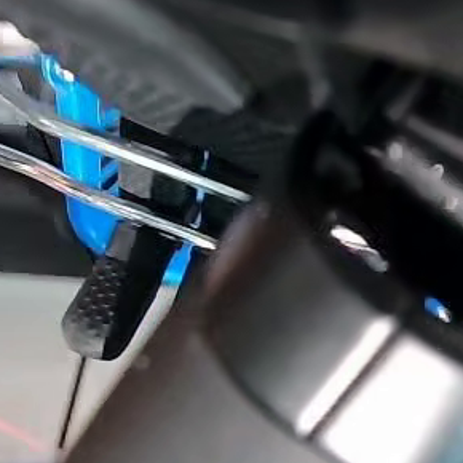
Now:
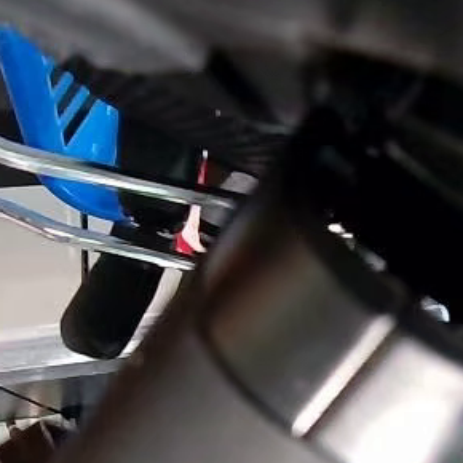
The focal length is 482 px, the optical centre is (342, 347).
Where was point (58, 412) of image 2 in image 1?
out of view
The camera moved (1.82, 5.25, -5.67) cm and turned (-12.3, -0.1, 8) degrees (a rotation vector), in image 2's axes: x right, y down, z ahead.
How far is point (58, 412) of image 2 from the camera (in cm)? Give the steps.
In image 1: out of view, so can't triangulate
Depth by eye ≈ 58.2 cm
